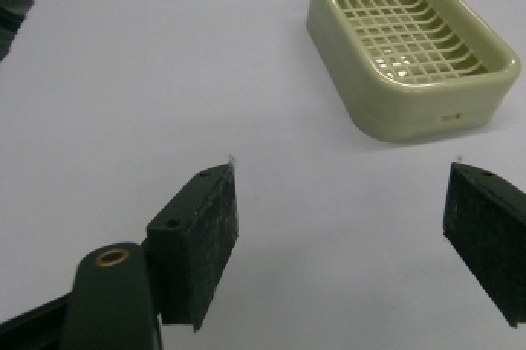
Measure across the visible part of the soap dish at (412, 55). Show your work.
Physical size ≈ 9.9 cm
Edge pixels: (324, 62), (520, 62)
Size in pixels = 520 - 324 = 196 px
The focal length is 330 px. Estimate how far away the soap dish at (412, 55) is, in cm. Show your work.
Distance from the camera = focal length × physical size / size in pixels = 330 × 9.9 / 196 = 16.7 cm
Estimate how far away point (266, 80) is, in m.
0.19
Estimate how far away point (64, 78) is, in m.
0.18
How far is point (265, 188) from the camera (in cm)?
14.8
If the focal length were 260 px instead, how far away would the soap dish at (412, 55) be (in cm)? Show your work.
Distance from the camera = focal length × physical size / size in pixels = 260 × 9.9 / 196 = 13.1 cm
